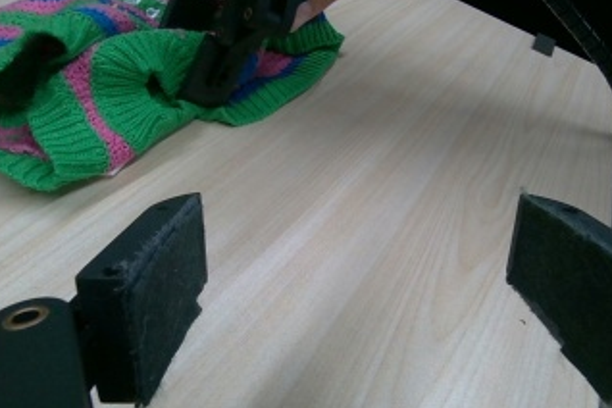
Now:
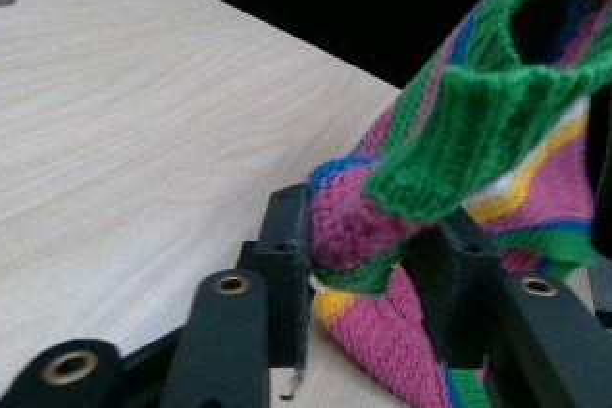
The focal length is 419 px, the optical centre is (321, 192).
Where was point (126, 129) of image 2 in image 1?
hidden
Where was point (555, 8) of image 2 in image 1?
moved
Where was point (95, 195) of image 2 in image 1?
hidden
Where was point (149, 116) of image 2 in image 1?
hidden
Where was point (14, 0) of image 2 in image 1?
out of view
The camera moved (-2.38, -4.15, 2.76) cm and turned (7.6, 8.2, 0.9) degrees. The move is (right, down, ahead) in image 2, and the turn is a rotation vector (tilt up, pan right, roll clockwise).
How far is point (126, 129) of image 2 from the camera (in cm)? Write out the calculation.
Match in image 1: hidden, so can't triangulate
Estimated depth ≈ 25.9 cm
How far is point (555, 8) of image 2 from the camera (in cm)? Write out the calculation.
Match in image 1: it moved, so can't triangulate
Estimated depth ≈ 7.8 cm
